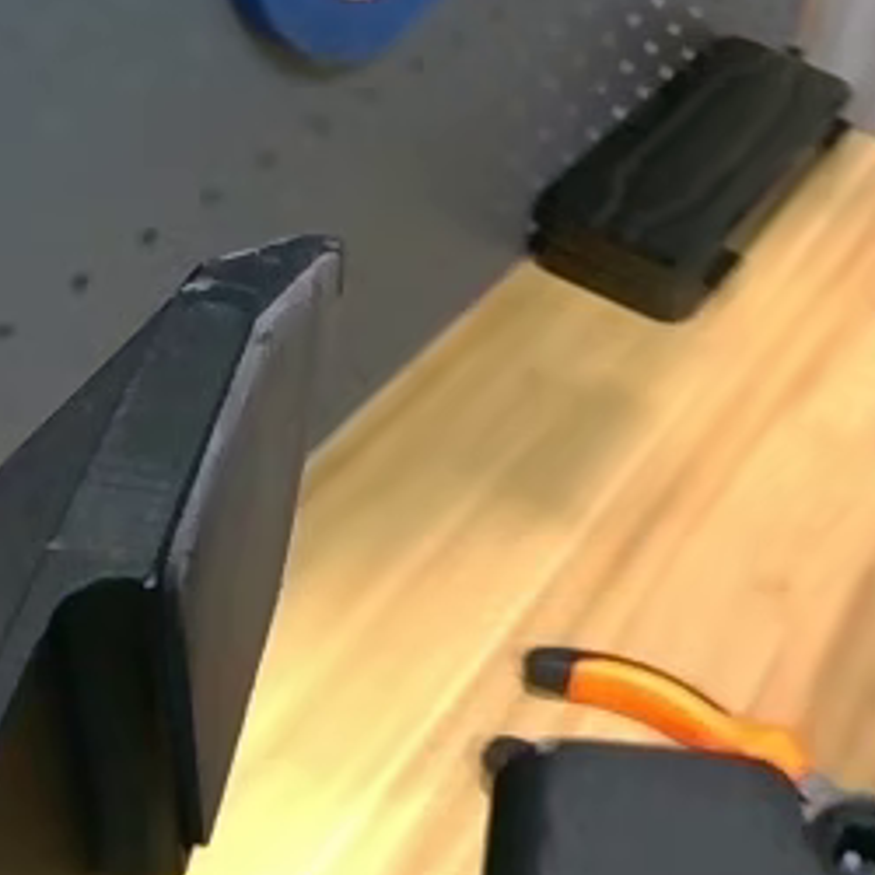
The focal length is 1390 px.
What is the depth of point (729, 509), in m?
0.52
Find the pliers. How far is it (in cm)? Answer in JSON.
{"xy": [666, 701], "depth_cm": 42.5}
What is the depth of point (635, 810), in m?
0.06
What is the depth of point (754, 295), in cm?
62.0
